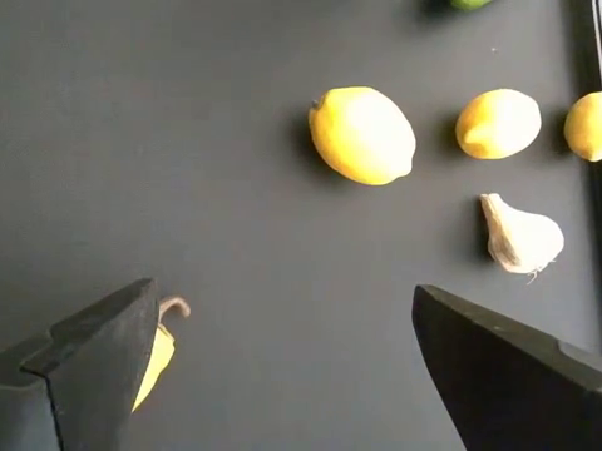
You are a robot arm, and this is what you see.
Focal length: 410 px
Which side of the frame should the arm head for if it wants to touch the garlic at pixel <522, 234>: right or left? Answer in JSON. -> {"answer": "right"}
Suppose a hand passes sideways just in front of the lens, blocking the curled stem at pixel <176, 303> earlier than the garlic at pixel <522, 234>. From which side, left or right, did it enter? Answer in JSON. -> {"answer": "left"}
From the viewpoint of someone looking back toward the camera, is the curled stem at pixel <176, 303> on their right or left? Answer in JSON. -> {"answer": "right"}
